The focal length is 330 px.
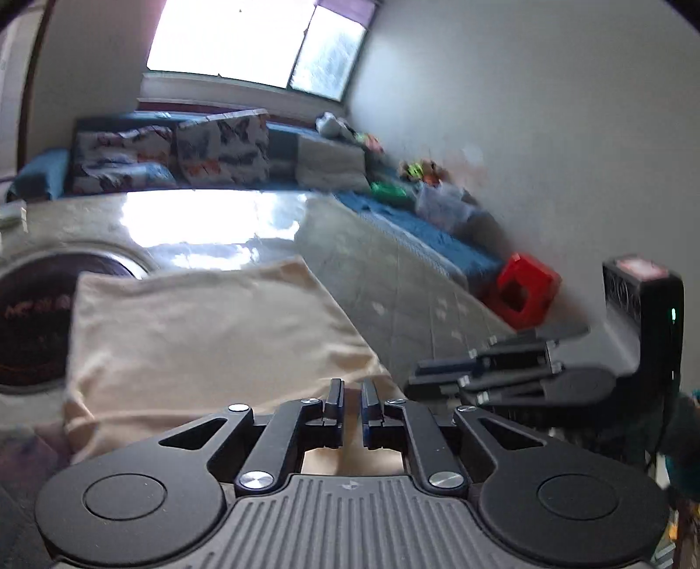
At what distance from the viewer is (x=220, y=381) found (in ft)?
0.773

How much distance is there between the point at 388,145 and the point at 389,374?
2737 mm

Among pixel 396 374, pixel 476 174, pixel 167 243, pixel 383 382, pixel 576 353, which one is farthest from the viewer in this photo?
pixel 476 174

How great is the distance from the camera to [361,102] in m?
2.697

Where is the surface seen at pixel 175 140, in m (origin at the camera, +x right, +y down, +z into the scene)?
(-1.033, -0.981, 1.523)

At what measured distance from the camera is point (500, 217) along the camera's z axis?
6.447 feet

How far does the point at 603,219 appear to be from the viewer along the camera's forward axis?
4.706 feet

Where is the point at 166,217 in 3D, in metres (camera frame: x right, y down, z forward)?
(-0.298, -0.146, 0.450)

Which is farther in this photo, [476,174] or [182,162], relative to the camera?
[476,174]

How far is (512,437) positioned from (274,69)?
10.455 feet

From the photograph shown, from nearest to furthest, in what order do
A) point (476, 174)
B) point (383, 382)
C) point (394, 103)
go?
point (383, 382) < point (476, 174) < point (394, 103)

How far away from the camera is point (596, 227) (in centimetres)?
148.2

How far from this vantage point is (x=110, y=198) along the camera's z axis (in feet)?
1.483

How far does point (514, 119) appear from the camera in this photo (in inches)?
67.72

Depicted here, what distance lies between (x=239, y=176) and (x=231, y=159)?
0.403 ft

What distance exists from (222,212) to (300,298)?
0.282m

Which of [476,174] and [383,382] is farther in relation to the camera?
[476,174]

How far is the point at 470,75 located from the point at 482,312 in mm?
2296

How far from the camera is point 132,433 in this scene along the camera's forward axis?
16.8cm

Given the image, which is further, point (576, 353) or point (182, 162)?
point (182, 162)

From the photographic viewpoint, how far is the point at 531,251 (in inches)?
72.58

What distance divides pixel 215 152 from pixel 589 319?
248.3 cm

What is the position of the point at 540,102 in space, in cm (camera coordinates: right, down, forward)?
(123.2, -133.6, 154.2)
